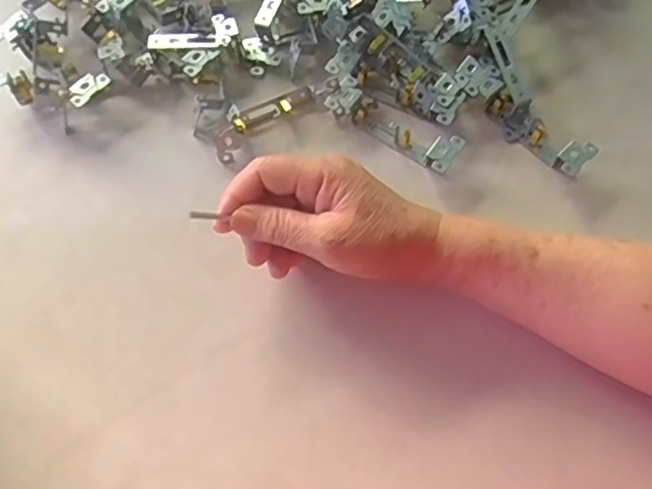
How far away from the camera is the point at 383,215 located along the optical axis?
37.3 centimetres

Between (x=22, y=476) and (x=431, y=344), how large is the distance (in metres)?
0.269

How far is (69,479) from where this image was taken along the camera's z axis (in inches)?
15.44

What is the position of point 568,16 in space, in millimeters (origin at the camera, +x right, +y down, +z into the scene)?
(204, -193, 513)

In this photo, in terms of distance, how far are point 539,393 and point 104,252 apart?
0.317 metres

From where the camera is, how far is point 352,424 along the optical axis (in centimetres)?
39.8

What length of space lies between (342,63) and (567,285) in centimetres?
23.9

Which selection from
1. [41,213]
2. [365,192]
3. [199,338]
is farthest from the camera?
[41,213]

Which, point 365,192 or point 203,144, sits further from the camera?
point 203,144

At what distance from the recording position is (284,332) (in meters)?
0.418

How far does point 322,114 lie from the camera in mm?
490

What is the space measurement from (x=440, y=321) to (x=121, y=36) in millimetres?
340

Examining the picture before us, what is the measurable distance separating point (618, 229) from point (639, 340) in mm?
117

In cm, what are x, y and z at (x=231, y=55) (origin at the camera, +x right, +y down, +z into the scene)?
(-7.5, -15.2, 50.1)

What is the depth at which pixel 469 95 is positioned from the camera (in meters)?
0.478

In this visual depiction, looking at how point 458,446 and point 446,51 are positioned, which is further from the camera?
point 446,51

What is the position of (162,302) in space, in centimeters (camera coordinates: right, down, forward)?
(-11.2, 4.0, 43.3)

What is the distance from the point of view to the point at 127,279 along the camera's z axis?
0.443 meters

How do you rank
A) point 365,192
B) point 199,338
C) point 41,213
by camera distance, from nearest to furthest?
point 365,192
point 199,338
point 41,213

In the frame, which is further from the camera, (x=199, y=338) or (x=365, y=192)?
(x=199, y=338)

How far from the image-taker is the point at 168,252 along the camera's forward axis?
17.68 inches

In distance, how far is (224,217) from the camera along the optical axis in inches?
15.33

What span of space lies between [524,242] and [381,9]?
23.0 centimetres
